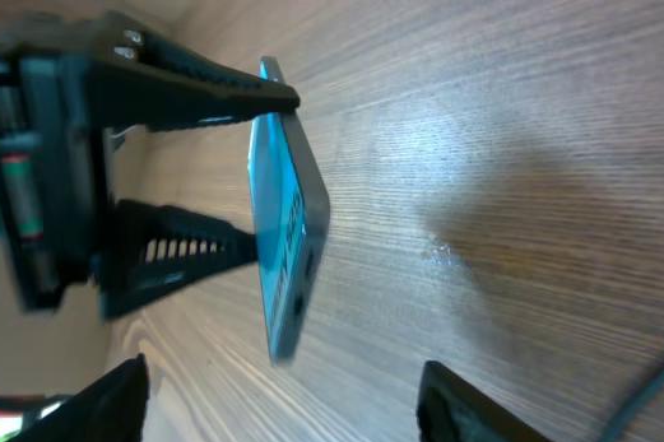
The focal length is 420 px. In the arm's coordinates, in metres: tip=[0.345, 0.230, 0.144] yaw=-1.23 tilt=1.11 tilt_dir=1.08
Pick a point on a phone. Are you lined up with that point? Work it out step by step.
Phone: at (289, 192)
Spot straight below the gripper: (564, 368)
Error right in the image ≈ -0.013 m
Error up in the image ≈ 0.052 m
Image right, in the arm's axes = (cos(yaw), sin(yaw)) = (cos(-1.23), sin(-1.23)) = (0.334, -0.942)
Image up, in the arm's axes = (-sin(yaw), cos(yaw)) = (0.942, 0.334)
Move = error right × image right + error up × image up = -0.013 × (0.334, -0.942) + 0.052 × (0.942, 0.334) = (0.045, 0.030) m
Goal = tip + move = (0.345, 0.230) + (0.045, 0.030) = (0.390, 0.260) m
Length of the move = √(0.045² + 0.030²) = 0.054 m
Lined up (within 0.02 m)? 0.054 ≥ 0.02, so no
